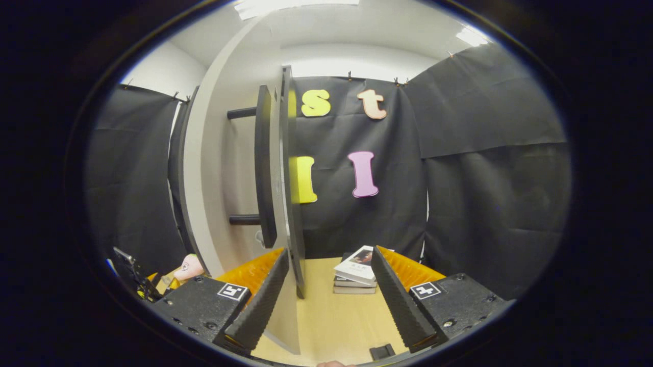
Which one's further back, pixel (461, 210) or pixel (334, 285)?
pixel (461, 210)
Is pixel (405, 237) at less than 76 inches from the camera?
yes
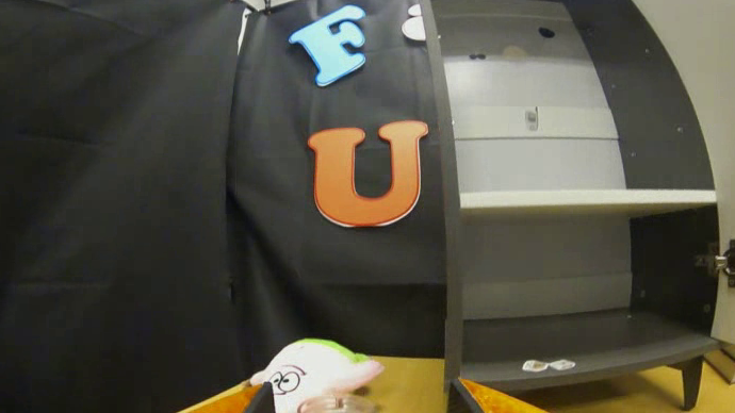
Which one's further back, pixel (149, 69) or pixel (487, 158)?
pixel (149, 69)
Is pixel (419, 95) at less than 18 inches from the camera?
no
